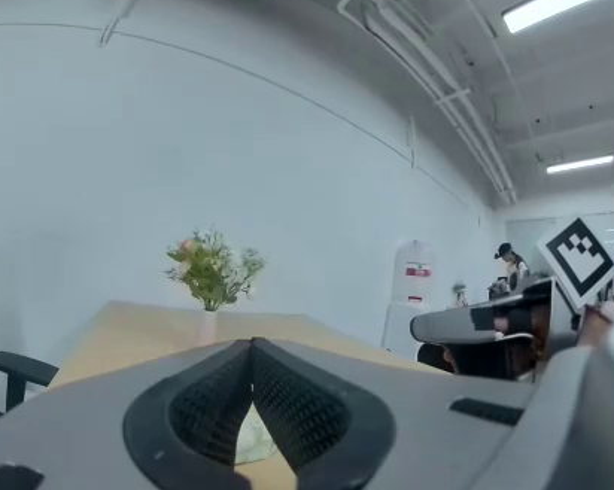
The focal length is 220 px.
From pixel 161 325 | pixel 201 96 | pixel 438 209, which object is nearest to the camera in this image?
pixel 161 325

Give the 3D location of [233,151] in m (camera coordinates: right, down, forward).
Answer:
(-0.363, -0.486, 1.048)

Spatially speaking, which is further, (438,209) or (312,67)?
(438,209)

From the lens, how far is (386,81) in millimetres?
2032

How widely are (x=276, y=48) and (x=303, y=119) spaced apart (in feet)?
1.92

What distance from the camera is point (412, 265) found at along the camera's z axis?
176.0cm

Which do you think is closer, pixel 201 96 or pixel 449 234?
pixel 201 96

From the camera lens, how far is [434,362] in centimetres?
97.0

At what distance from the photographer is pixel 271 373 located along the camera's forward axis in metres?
0.09

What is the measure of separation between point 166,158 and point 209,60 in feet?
2.23

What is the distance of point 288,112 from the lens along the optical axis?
1267 millimetres

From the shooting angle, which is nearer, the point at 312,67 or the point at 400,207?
the point at 312,67

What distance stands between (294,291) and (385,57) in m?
2.56

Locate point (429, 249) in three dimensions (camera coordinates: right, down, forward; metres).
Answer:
(0.990, 0.040, 1.781)

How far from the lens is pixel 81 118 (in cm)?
59.0

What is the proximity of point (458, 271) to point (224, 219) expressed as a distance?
309.6 cm

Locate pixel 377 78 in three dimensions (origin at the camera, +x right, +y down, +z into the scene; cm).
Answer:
(77.4, -161.7, 193.5)

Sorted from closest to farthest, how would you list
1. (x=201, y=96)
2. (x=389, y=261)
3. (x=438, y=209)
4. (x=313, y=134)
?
(x=201, y=96)
(x=313, y=134)
(x=389, y=261)
(x=438, y=209)

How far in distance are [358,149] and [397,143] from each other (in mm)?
621

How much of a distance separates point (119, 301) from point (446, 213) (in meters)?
3.18

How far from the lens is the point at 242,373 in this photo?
0.09 m

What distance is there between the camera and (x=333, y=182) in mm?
1458

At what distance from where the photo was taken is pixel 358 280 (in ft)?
5.21
